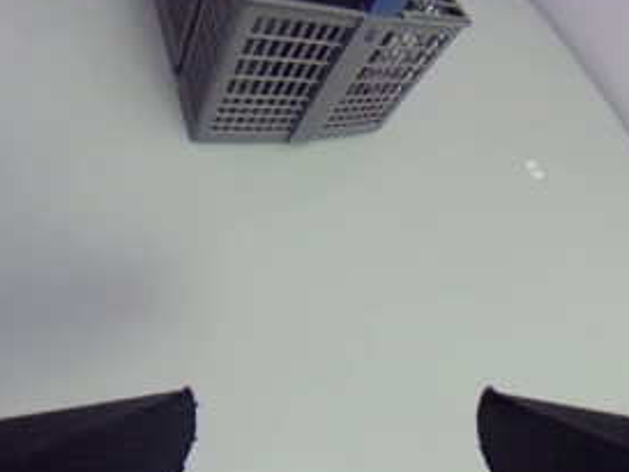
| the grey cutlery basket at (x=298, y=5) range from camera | 0.227 meters. |
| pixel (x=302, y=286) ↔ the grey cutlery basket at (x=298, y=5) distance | 0.154 meters. |
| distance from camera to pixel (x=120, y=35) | 0.339 meters. |
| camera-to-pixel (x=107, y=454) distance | 0.070 meters. |
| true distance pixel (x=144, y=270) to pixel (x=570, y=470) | 0.238 meters. |
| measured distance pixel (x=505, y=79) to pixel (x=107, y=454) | 0.540 meters. |
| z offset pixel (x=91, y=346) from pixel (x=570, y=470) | 0.170 meters. |
